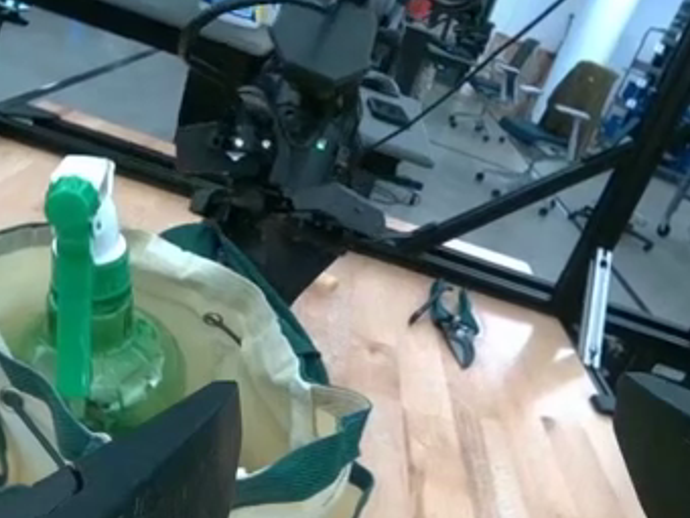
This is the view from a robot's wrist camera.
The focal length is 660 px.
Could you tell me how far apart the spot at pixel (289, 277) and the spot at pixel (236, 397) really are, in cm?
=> 35.4 cm
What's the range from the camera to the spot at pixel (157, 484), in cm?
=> It's about 7.4 cm away.
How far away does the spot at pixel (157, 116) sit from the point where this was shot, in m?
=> Somewhere near 3.512 m.
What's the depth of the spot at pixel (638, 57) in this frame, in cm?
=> Its depth is about 449.9 cm.
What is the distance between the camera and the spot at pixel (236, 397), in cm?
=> Somewhere near 10.4 cm.
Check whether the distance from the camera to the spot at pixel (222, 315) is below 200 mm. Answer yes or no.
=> no
